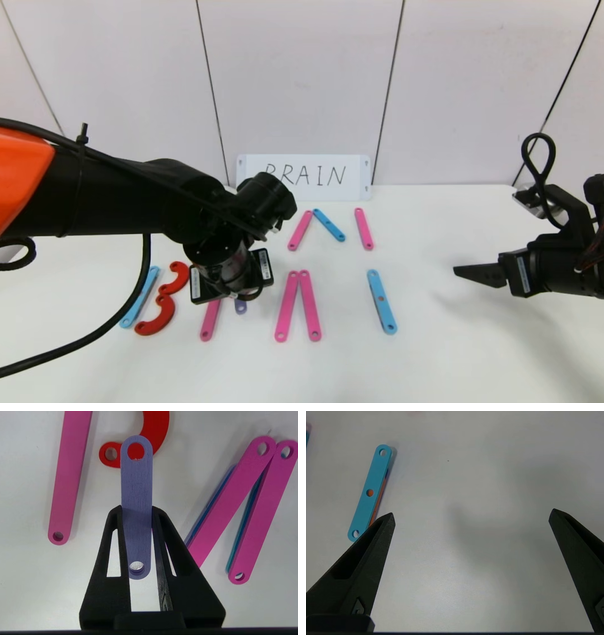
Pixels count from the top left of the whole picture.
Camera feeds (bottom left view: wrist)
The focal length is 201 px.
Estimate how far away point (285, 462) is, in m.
0.15
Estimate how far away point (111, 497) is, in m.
0.17
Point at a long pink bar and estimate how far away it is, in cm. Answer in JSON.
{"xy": [69, 476], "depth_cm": 15.4}
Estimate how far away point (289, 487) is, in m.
0.17
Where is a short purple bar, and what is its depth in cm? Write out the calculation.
Location: (137, 492)
Opposite edges: (136, 435), (136, 579)
Apparent span = 579 - 435 = 144 px
Physical span ≈ 8.8 cm
Depth = focal length * physical span / apparent span = 201 * 8.8 / 144 = 12.3 cm
